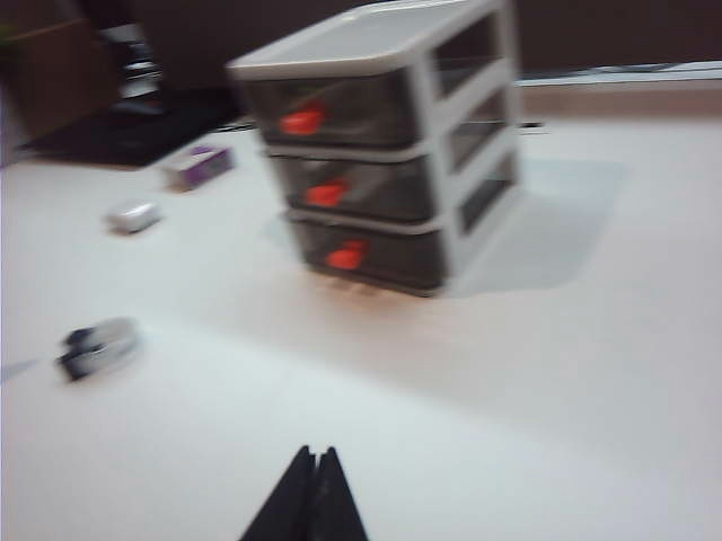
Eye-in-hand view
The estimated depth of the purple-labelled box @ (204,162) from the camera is 0.609 meters.
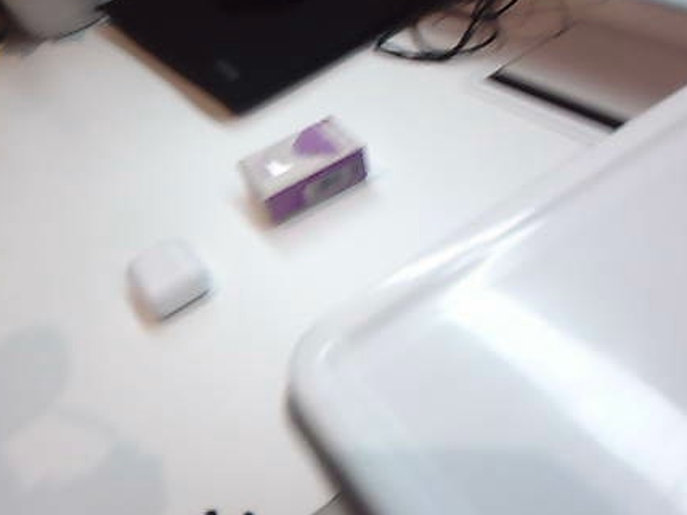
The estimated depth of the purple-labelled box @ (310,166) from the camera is 0.469 meters.
